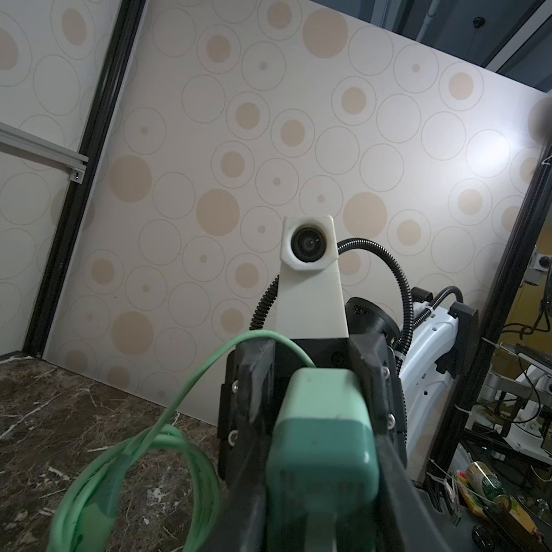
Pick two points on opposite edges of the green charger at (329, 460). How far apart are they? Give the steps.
Actual size ≈ 2.6 cm
Endpoints: (267, 460), (377, 460)
Size in the image = 377 - 267 = 110 px
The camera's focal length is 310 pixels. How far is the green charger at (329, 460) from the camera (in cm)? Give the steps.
Distance = focal length × actual size / size in the image = 310 × 2.6 / 110 = 7.3 cm
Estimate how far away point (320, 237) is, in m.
0.204
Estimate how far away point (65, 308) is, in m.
0.760
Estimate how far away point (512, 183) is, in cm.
73.6
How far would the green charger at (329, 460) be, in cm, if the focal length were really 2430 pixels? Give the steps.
Distance = focal length × actual size / size in the image = 2430 × 2.6 / 110 = 57.4 cm
